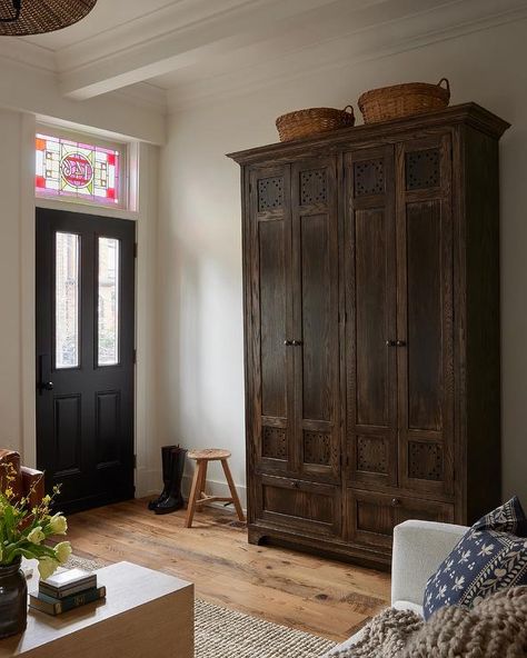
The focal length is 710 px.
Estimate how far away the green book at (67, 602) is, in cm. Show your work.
Opposite edges: (29, 606), (105, 598)
True span ≈ 24.8 cm
Apparent span = sqrt((105 - 29)^2 + (606 - 598)^2) = 76 px
Distance = focal length * true span / apparent span = 710 * 24.8 / 76 = 231.7 cm
